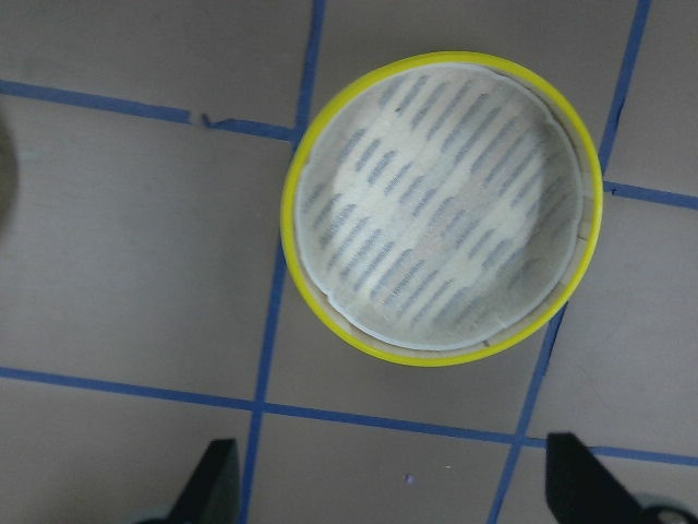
Prompt: I want to know how far the spot at 644,485 is from the camera. Tell me briefly.
Response: Roughly 19.0 inches.

Prompt: What's the camera's distance to the spot at 672,201? Tell me briefly.
Response: About 16.0 inches from the camera.

Prompt: The spot at 298,207 — depth? Tell me briefly.
Response: 14.0 inches or so.

Prompt: From this vantage point, how far off is the spot at 375,331? Tell me briefly.
Response: 16.1 inches from the camera.

Prompt: what depth is the spot at 468,105 at
Tell me briefly.
Response: 15.1 inches or so.

Prompt: Tell me if the spot at 501,107 is beyond 9.2 inches from the camera. (Y/N)
Response: Y

